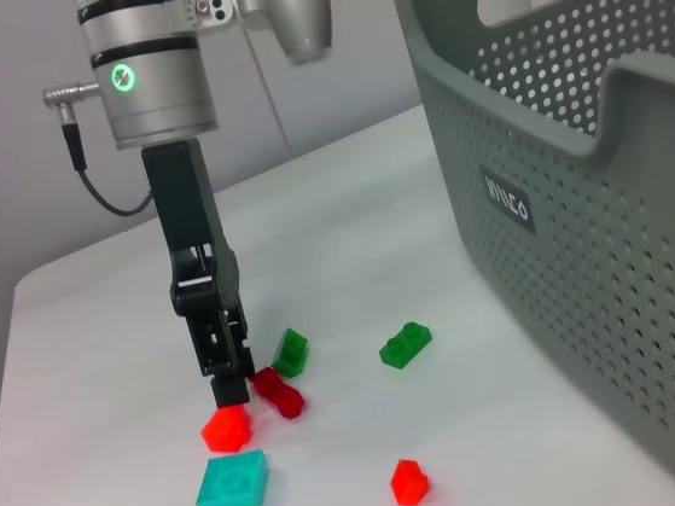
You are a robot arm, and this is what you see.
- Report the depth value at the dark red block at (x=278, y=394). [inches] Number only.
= 17.1
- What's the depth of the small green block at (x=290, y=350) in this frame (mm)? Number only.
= 473
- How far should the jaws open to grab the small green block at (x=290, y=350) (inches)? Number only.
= 0.8
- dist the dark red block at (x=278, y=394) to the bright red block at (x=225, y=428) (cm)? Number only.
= 3.6
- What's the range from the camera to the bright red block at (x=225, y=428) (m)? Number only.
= 0.421
